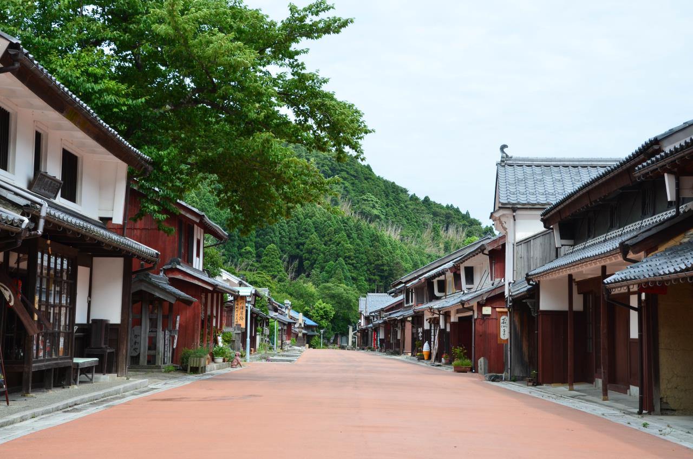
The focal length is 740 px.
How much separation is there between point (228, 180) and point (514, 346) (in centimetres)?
1064

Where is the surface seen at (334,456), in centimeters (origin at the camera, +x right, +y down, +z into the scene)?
(-12, 235, 761)

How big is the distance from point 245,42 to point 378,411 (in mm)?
13451

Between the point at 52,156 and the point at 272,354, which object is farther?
the point at 272,354

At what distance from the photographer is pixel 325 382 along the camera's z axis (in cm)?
2075

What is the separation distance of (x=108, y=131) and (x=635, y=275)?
10787 millimetres

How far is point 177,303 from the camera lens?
86.0 ft

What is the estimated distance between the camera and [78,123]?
48.0 feet

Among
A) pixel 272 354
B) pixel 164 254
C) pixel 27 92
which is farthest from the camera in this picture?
pixel 272 354

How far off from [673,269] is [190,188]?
16.0 meters

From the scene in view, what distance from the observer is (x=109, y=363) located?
18.1 meters

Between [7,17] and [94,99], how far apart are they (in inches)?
144

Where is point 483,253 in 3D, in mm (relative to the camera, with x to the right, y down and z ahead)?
(5920, 1055, 31844)

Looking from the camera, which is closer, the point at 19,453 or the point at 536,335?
the point at 19,453

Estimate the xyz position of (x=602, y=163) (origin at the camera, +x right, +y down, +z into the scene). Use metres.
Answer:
(8.71, -2.23, 25.05)

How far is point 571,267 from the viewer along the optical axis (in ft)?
51.3

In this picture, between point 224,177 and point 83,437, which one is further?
point 224,177

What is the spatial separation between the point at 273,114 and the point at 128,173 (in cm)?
483

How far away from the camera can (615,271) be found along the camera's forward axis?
16078 millimetres

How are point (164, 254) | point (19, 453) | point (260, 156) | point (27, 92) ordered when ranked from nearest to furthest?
point (19, 453), point (27, 92), point (260, 156), point (164, 254)

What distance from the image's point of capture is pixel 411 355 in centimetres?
5384

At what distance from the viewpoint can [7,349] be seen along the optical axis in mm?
13055

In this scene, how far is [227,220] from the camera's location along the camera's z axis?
80.5 feet
